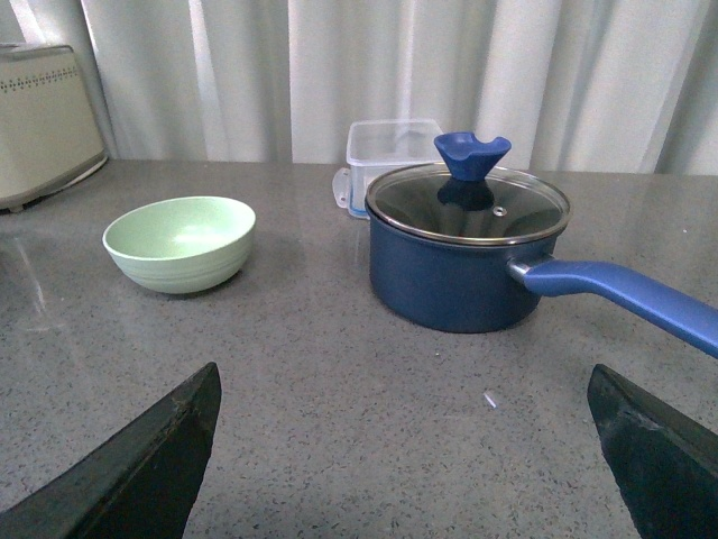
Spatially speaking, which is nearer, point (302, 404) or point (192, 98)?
point (302, 404)

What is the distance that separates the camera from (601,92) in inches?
26.48

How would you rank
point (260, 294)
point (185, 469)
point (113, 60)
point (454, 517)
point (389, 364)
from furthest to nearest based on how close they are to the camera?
point (113, 60) > point (260, 294) > point (389, 364) > point (454, 517) > point (185, 469)

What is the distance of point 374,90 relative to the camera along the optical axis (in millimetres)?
706

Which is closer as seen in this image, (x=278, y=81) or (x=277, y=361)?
(x=277, y=361)

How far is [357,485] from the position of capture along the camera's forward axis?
0.829ft

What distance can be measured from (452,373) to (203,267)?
0.223 metres

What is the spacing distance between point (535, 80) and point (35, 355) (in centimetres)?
69.7

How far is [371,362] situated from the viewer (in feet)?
1.115

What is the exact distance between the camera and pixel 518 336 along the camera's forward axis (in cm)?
36.6

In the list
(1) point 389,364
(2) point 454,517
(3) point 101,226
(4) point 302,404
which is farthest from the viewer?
(3) point 101,226

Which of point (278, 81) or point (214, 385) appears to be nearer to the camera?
point (214, 385)

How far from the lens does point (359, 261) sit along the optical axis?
18.59 inches

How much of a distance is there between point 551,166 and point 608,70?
159mm

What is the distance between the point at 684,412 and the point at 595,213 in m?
0.349

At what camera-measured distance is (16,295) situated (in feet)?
1.370

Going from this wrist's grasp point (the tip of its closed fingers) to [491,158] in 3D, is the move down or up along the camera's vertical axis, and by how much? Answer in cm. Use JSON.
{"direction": "up", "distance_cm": 11.4}

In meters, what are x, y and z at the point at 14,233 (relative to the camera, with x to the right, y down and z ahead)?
(-0.417, -0.051, 0.534)

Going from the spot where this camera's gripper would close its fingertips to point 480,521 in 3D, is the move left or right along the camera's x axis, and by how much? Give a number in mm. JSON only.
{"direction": "right", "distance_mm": 56}

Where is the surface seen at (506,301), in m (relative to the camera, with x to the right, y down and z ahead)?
(0.115, 0.021, 0.350)

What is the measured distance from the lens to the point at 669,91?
660 millimetres

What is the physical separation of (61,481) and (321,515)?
200 millimetres

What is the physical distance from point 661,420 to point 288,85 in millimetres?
727

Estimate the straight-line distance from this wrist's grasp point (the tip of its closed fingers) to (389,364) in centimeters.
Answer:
24.2

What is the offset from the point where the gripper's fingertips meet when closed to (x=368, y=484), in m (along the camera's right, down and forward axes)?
(-0.003, 0.097, 0.153)

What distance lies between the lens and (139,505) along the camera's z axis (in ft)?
0.228

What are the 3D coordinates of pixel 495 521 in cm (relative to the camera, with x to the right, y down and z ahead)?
(7.2, 13.1, 23.4)
